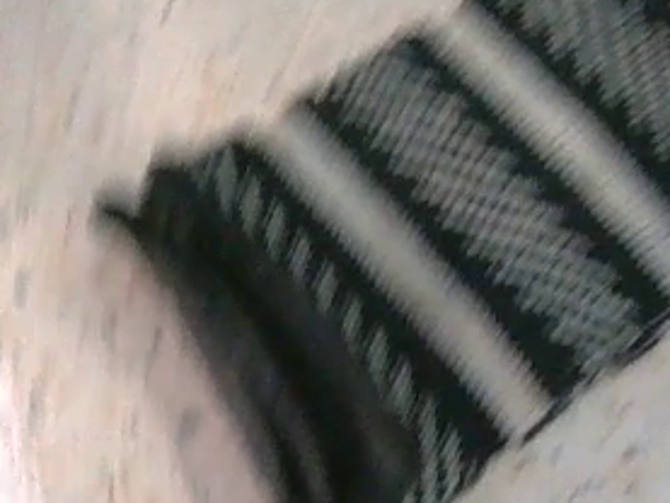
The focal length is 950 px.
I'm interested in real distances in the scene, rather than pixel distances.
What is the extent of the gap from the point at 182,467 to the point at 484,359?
62mm

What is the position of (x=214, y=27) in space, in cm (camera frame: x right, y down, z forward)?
(-2.8, -5.1, 22.6)

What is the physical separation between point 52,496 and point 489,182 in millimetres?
107

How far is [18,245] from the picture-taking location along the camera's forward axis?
0.672 ft

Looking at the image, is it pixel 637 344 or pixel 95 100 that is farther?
pixel 95 100

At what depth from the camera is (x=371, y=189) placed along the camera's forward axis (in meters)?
0.195

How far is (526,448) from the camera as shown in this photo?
181 mm

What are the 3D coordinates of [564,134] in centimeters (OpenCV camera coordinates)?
(4.8, -2.4, 20.0)

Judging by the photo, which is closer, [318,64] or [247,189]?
[247,189]

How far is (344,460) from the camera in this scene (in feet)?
0.522

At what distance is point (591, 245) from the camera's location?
0.188m

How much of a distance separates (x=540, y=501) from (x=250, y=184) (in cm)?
8.5

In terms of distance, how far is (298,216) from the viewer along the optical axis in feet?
0.632

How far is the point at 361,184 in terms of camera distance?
0.641ft

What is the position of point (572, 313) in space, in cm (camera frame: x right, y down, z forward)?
(4.6, 1.2, 18.2)

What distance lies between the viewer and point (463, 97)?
20.3 cm

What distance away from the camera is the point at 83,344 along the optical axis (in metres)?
0.194

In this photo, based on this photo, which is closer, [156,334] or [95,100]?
[156,334]

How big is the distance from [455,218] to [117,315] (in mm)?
72

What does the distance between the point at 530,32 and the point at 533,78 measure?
0.011 meters
